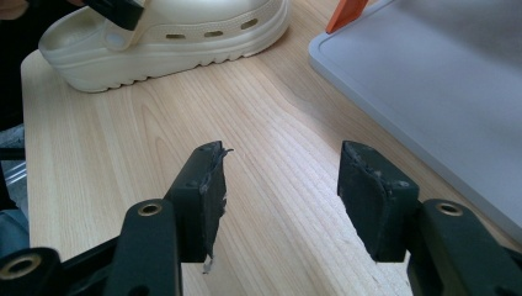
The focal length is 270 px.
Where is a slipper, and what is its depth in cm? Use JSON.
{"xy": [188, 33], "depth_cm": 25.6}
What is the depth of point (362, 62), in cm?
23.8
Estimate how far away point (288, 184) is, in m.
0.199
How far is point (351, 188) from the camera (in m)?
0.093
